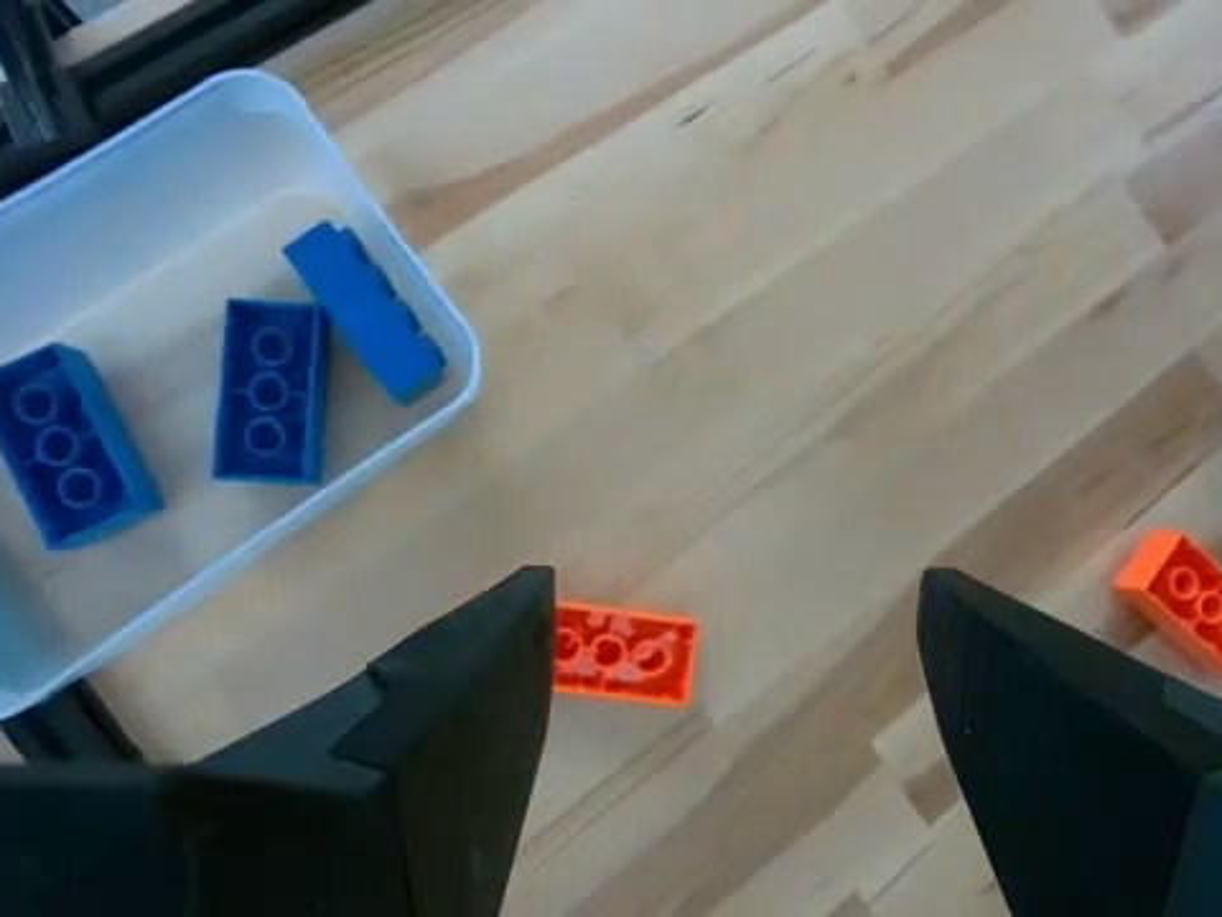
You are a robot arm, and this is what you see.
Sliding the blue block at [42, 398] straight sideways in the image until it meets the blue brick at [273, 360], which direction would it travel: left or right? Return JSON.
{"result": "right"}

Suppose this photo were printed on window glass so it reads correctly from indoors. Seen from indoors, is the red-orange block at [1172, 584] to the left or right of the blue brick at [273, 360]? Return JSON.
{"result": "right"}

A horizontal line sweeps up the photo from the bottom edge. Which of the blue brick at [273, 360] or the red-orange block at [1172, 584] does it touch first? Return JSON.
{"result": "the red-orange block"}

If you sort the red-orange block at [1172, 584] and the blue block at [42, 398] by negative x ascending, which is at index 0, the red-orange block at [1172, 584] or the blue block at [42, 398]? Return JSON.
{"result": "the red-orange block"}

